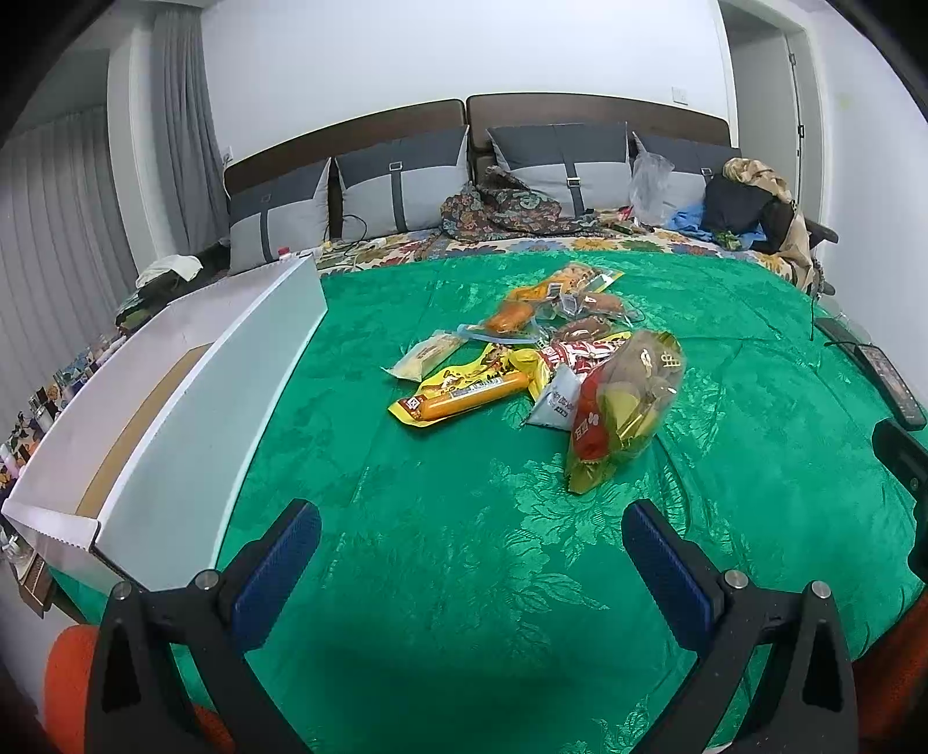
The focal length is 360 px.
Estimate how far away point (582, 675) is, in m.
0.128
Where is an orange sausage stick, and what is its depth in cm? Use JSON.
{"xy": [464, 395], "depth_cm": 27.4}
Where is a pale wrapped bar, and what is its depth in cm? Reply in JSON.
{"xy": [426, 355], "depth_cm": 33.4}
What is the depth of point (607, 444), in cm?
18.6
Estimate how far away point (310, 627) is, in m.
0.160
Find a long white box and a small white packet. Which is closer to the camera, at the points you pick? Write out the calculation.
Long white box: at (169, 406), depth ≈ 18.1 cm
Small white packet: at (553, 399), depth ≈ 25.3 cm
Depths: 18.1 < 25.3
Closer to the camera: long white box
